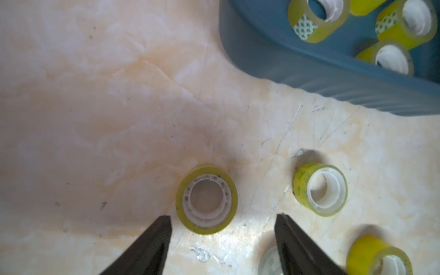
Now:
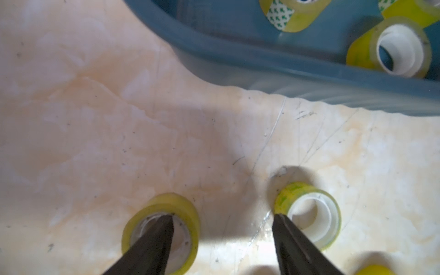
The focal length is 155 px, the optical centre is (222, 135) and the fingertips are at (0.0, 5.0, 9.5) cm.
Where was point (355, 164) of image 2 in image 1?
[356, 152]
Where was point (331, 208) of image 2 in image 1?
[340, 181]
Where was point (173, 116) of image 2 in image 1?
[215, 100]
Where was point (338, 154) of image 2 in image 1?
[343, 142]
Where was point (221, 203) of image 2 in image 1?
[251, 175]
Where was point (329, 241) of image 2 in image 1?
[338, 207]
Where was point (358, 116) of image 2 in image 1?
[359, 113]
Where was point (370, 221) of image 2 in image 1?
[366, 199]
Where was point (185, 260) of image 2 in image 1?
[225, 217]
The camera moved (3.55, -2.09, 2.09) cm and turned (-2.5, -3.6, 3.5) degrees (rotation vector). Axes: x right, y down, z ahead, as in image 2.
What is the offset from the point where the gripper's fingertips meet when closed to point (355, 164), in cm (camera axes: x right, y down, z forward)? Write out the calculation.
In image 1: (356, 152)
Lens distortion: small
With the camera's turn undone = (356, 152) rotated by (2.5, 3.6, -3.5) degrees = (374, 137)
Parallax in y = 137 − 164 = -27 px
Pixels from centre = 137 − 135 = 2 px
Depth = (focal length × move down − pixels from centre × move ahead) ÷ parallax = (155 × (-2.09) − 2 × 2.09) ÷ (-27) = (-323.95 − 4.18) ÷ (-27) = -328.13 ÷ (-27) = 12.2 cm
Right of the camera ≈ 10.5 cm
Down from the camera ≈ 2.1 cm
From the fingertips = (right, down, depth) − fingertips = (10.5, 2.1, 12.2) − (0.0, 5.0, 9.5) = (10.5, -2.9, 2.7) cm
If I closed now, would that point be between the fingertips? no
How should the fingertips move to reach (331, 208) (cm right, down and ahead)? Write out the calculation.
In image 1: (340, 181)
Lens distortion: small
With the camera's turn undone = (340, 181) rotated by (2.5, 3.6, -3.5) degrees = (357, 168)
Parallax in y = 168 − 208 = -40 px
Pixels from centre = 168 − 135 = 33 px
Depth = (focal length × move down − pixels from centre × move ahead) ÷ parallax = (155 × (-2.09) − 33 × 2.09) ÷ (-40) = (-323.95 − 68.97) ÷ (-40) = -392.92 ÷ (-40) = 9.8 cm
Right of the camera ≈ 7.0 cm
Down from the camera ≈ 4.3 cm
From the fingertips = (right, down, depth) − fingertips = (7.0, 4.3, 9.8) − (0.0, 5.0, 9.5) = (7.0, -0.7, 0.3) cm
If I closed now, would that point be between the fingertips? no
